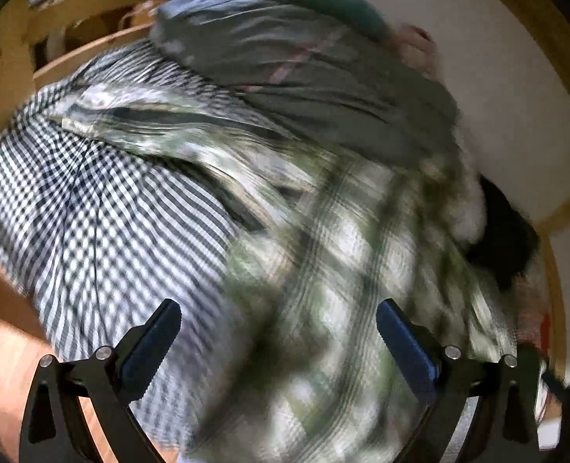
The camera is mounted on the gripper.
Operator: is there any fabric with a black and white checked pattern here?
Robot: yes, on the left side
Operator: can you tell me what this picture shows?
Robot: a gripper with two dark fingers with blue pads is open over a pile of rumpled fabric, including checked, plaid and plain grey pieces.
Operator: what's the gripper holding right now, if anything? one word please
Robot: nothing
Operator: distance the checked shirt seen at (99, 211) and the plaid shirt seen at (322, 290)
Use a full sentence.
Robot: Taking depth into account, the checked shirt seen at (99, 211) and the plaid shirt seen at (322, 290) are 29.2 centimetres apart.
